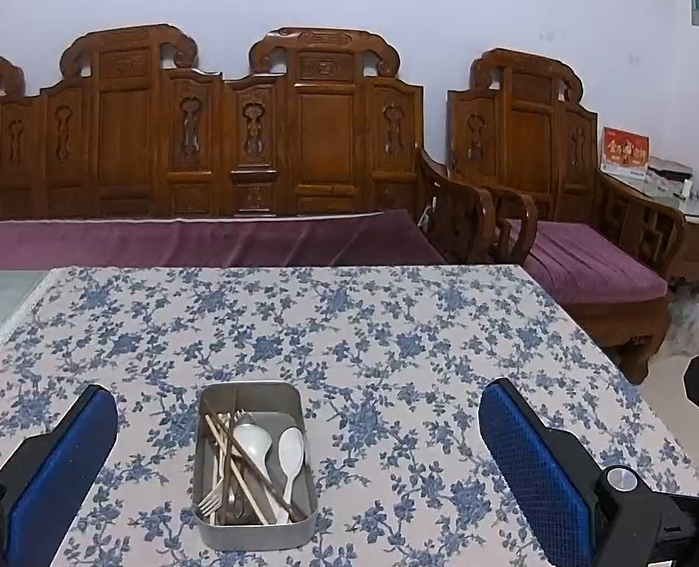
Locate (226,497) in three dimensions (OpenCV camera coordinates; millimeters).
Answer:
(-127, 234, 437)

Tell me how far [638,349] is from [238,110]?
1627 millimetres

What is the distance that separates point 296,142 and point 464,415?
1.152 metres

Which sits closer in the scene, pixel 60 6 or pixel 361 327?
pixel 361 327

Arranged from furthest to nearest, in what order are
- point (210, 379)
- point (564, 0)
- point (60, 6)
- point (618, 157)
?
1. point (618, 157)
2. point (564, 0)
3. point (60, 6)
4. point (210, 379)

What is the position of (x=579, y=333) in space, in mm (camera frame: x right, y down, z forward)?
(446, 100, 787)

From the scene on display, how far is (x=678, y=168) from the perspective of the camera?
1653 mm

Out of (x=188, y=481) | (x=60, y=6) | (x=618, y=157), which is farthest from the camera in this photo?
(x=618, y=157)

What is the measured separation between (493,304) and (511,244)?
387 mm

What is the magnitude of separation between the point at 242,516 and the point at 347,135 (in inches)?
51.82

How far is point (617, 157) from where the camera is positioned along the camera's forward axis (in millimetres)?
1659

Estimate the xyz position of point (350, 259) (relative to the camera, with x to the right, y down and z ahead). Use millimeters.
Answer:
(2, -65, 1238)

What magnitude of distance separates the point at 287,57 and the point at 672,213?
1442mm

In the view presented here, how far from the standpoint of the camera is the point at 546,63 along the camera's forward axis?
1508mm

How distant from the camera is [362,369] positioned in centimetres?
66.9

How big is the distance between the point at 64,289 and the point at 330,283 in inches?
21.30

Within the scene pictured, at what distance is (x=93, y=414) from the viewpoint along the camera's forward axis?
95 mm

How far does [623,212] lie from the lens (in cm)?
150.9

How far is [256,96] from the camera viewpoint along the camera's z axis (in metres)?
1.413

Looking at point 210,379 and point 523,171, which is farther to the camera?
point 523,171

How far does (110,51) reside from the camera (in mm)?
1260

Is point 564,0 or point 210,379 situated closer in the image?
point 210,379

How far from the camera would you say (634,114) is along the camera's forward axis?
1.640 meters
